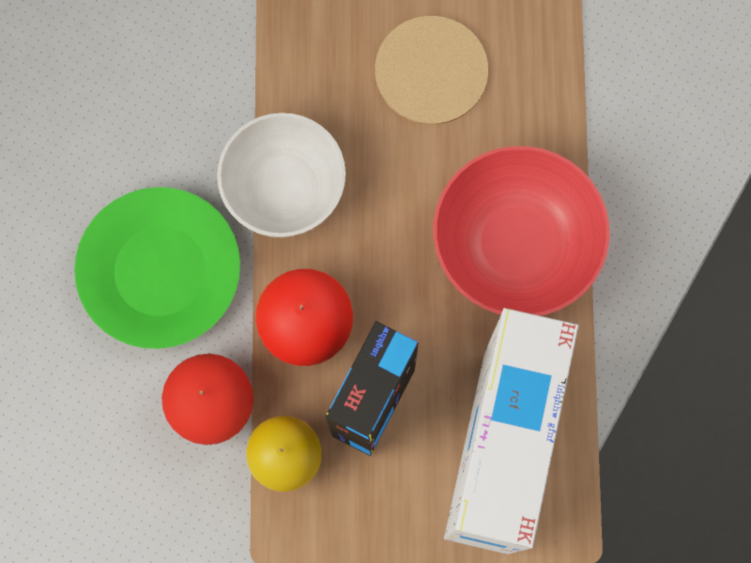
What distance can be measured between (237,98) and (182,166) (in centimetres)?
8.0

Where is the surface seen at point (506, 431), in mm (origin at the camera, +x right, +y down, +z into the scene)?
(93, 106, 1035)

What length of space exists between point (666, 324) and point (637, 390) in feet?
2.98

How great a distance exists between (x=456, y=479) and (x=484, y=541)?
143 mm

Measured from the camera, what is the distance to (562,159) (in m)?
1.25

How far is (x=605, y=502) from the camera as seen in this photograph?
2.13 m

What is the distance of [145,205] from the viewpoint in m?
1.28

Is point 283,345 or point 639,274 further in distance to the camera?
point 639,274

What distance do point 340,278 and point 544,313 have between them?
0.18 m

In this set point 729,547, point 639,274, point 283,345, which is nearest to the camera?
point 283,345

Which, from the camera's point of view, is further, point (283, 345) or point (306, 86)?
point (306, 86)

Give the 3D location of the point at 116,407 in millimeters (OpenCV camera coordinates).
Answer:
(-223, 109, 1257)

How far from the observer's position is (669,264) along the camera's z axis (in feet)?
4.20

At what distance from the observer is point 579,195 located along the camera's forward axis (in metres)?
1.26

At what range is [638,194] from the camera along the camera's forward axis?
129.2 centimetres

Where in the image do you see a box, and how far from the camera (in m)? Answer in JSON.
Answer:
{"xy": [512, 433], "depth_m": 1.034}

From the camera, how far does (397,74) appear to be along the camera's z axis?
4.298 feet

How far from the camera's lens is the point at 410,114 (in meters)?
1.30
